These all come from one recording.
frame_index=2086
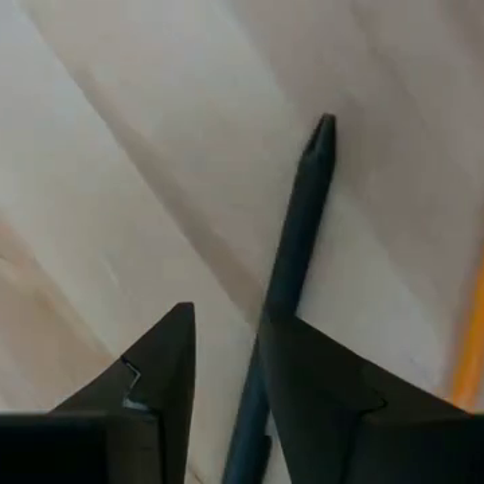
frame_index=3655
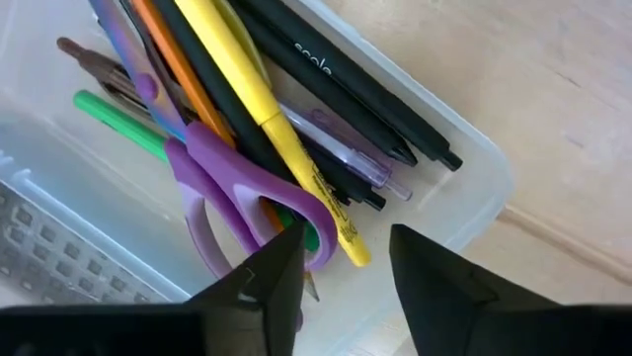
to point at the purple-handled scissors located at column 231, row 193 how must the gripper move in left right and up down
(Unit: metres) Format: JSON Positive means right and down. {"right_m": -0.042, "down_m": -0.011}
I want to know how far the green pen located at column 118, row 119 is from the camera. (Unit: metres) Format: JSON {"result_m": 0.143}
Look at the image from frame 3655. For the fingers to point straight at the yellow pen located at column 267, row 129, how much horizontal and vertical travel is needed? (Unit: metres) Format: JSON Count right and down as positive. {"right_m": -0.029, "down_m": -0.033}
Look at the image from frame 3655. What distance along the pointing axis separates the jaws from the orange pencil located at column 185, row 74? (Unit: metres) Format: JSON {"result_m": 0.027}
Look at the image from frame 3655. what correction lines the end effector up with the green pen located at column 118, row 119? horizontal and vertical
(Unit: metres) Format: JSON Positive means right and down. {"right_m": -0.100, "down_m": -0.033}
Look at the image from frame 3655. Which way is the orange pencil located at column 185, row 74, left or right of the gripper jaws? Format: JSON {"result": "left"}
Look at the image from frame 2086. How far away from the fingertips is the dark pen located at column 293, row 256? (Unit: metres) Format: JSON {"result_m": 0.034}
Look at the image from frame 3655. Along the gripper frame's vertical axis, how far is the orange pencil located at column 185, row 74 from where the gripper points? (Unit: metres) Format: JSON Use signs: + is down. {"down_m": -0.052}
